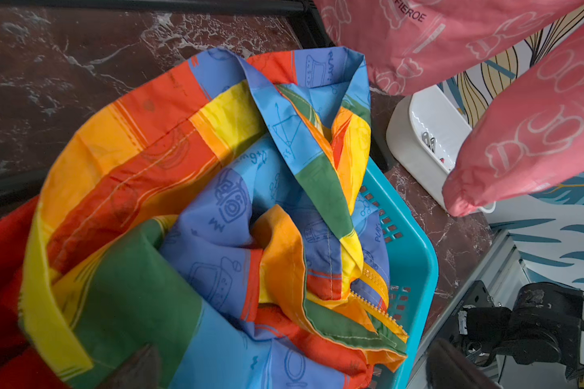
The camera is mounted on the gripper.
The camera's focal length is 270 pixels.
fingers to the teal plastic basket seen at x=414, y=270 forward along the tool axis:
16.7 cm
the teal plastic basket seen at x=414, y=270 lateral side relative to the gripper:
Right
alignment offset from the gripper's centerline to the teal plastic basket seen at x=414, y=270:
13.1 cm to the right / 11.1 cm down
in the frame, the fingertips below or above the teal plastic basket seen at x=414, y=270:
Below
